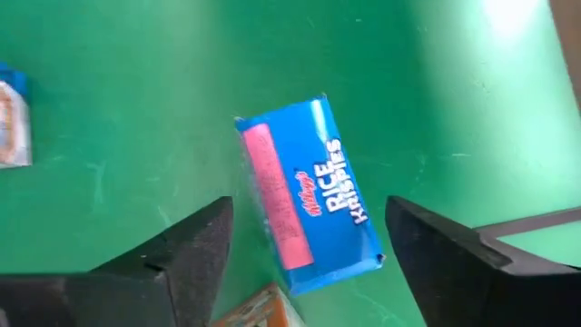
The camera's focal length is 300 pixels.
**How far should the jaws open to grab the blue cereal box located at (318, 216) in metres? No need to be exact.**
0.04 meters

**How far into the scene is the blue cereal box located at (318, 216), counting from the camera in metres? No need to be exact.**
0.11 meters

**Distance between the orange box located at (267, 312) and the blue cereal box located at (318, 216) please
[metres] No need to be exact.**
0.09 meters

